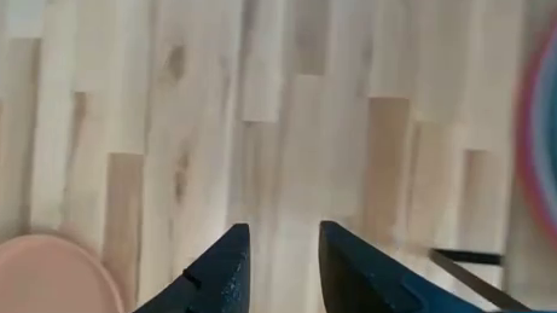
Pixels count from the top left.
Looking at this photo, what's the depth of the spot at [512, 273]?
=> Roughly 14.9 in.
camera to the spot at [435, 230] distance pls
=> Roughly 15.2 in.
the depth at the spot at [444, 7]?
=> Roughly 15.4 in.
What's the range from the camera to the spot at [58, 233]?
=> Roughly 16.1 in.
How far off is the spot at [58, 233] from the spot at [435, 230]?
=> Roughly 15.4 in.
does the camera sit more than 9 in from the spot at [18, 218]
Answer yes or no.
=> Yes.
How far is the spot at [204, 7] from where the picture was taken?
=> Roughly 16.0 in.
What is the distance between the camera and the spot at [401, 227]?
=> Roughly 15.2 in.
